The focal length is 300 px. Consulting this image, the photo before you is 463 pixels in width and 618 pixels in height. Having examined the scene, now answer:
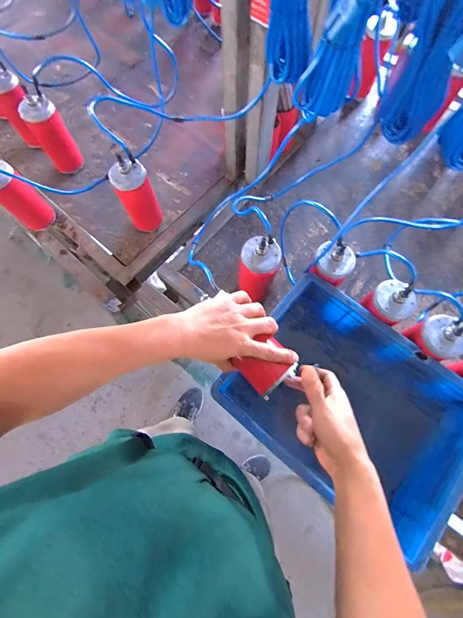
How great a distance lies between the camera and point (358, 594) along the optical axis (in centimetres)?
31.8

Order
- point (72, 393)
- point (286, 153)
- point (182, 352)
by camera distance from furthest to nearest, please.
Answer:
point (286, 153)
point (182, 352)
point (72, 393)

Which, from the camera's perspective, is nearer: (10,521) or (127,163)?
(10,521)

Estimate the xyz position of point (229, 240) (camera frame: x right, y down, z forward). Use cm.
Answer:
(-0.5, -17.4, 76.1)

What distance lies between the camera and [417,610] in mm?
303

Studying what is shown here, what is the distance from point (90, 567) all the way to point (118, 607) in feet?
0.10

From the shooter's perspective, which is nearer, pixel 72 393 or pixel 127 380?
pixel 72 393

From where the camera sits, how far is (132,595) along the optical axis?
0.20m

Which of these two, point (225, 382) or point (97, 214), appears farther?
point (97, 214)

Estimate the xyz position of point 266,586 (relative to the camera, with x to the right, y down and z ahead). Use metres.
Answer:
(0.039, 0.306, 0.329)

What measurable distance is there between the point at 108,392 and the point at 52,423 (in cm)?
26.9

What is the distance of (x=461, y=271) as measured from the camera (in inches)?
28.85

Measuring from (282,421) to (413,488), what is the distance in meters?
0.28

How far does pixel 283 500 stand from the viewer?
122.0cm

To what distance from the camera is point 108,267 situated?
2.394 ft

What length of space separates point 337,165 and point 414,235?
0.919 feet

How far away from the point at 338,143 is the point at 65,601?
3.281 feet

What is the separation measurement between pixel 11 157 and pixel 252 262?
74.4 centimetres

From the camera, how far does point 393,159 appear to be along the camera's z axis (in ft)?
2.73

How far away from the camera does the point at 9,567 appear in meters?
0.18

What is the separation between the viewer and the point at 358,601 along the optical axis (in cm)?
31.6

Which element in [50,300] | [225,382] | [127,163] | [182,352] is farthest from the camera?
[50,300]

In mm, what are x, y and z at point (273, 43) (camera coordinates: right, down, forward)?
(60, -381, 427)
